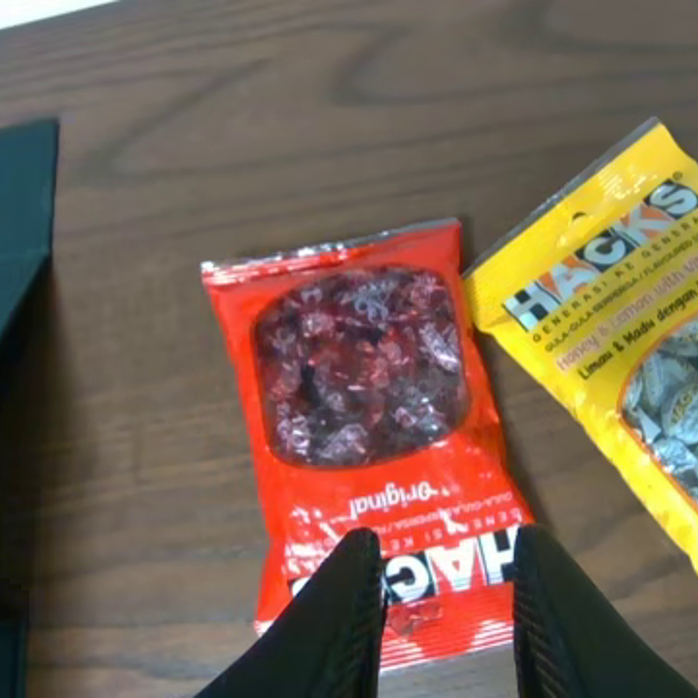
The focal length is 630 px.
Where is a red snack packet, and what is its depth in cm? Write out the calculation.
Location: (373, 423)
Edges: (256, 471), (500, 430)
Apparent size = √((500 - 256)² + (471 - 430)²) = 247 px
Actual size ≈ 9.4 cm
Depth = focal length · actual size / apparent size = 630 · 9.4 / 247 = 24.0 cm
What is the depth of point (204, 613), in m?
0.251
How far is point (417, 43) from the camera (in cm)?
31.4
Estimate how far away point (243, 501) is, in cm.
26.1
